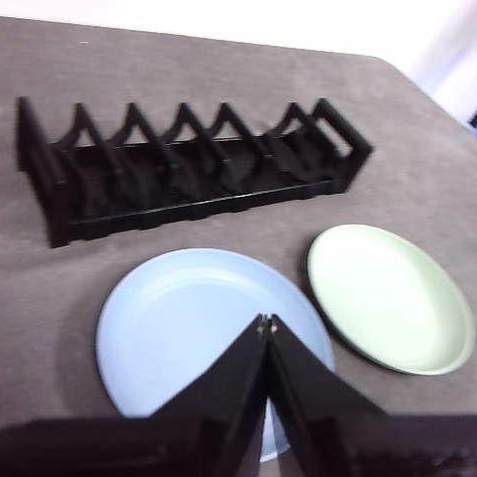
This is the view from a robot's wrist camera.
Robot self-check: advance 600 millimetres in gripper direction; still short of the green plate at 389,296? Write 1 for yes and 0 for no. Answer: 0
Distance, please: fingertips to the blue plate at 196,333. Report lengths in mm. Answer: 279 millimetres
Which way is the green plate at 389,296, left or right of the gripper jaws? Answer: right
